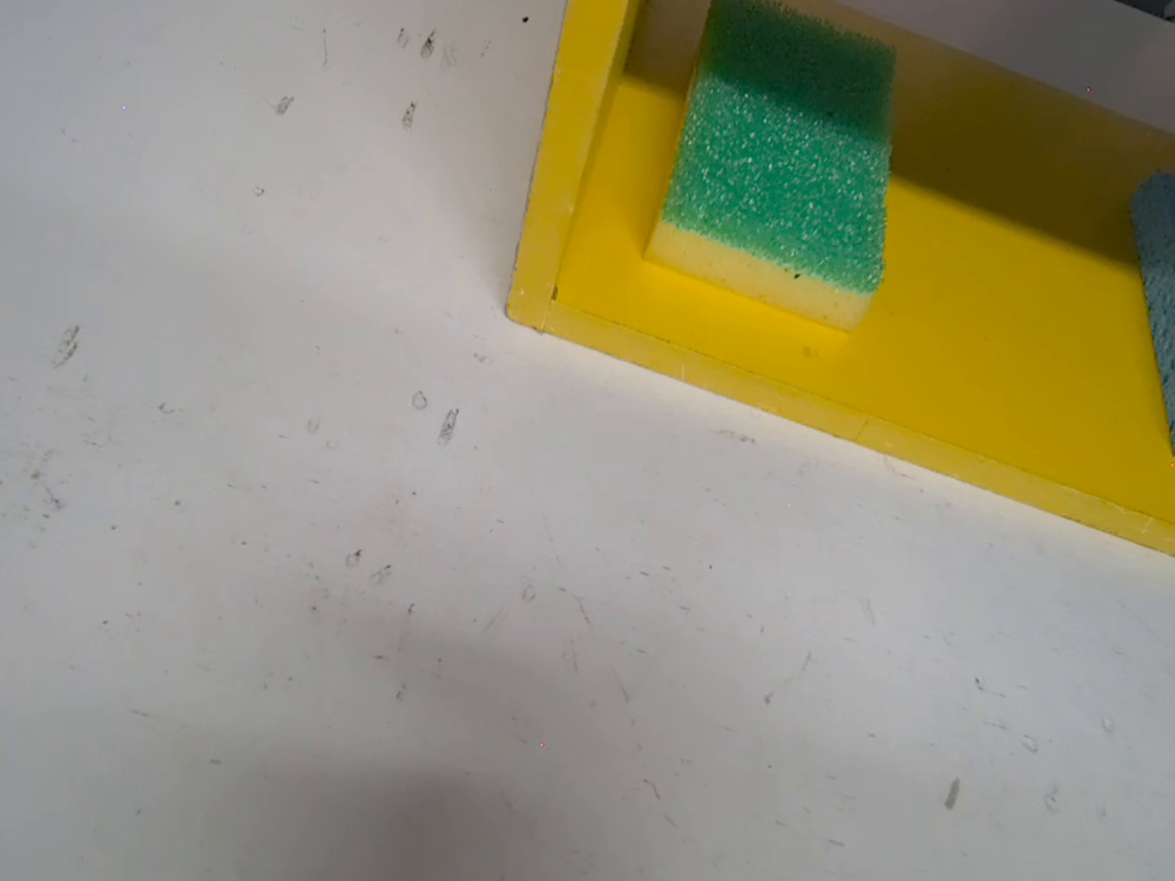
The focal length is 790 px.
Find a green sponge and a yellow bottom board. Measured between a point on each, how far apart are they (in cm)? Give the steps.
Green sponge: pixel (770, 221), depth ≈ 23.1 cm
Yellow bottom board: pixel (990, 378), depth ≈ 25.0 cm
Offset across the image ≈ 8.4 cm
Depth offset = 25.0 - 23.1 = 1.9 cm
Total distance = sqrt(offset across the image^2 + depth offset^2) = sqrt(8.4^2 + 1.9^2) = 8.6 cm
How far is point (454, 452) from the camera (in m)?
0.214
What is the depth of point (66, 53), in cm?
24.7
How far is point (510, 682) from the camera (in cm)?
19.0
